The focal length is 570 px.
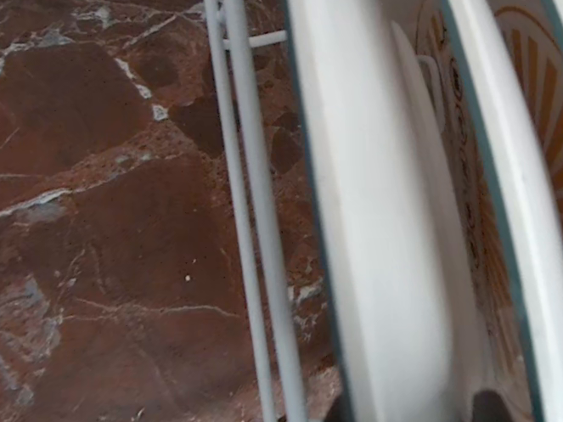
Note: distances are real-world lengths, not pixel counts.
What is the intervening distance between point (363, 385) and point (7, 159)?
185 mm

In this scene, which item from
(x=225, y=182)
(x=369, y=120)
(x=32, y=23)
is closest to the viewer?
(x=369, y=120)

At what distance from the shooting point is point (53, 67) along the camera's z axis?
0.757ft

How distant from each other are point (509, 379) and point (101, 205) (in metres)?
0.17

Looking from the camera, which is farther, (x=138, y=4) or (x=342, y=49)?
(x=138, y=4)

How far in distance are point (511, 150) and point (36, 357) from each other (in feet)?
0.64

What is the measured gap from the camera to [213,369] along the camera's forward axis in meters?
0.25

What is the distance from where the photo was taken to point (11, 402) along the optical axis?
23.3 centimetres

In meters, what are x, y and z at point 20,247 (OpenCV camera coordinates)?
(-0.086, 0.009, 0.231)

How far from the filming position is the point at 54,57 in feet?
0.76

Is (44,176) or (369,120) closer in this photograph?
(369,120)

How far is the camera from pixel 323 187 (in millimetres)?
83

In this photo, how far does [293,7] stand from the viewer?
0.09m

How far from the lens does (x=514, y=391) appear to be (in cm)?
10.1

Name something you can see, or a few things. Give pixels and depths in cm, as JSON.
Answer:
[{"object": "end plate", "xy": [374, 206], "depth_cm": 8.4}]

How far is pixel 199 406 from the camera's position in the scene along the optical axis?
253 millimetres

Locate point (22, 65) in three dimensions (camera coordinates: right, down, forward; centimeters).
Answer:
(-8.9, -5.1, 22.8)

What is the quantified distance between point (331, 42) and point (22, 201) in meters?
0.17
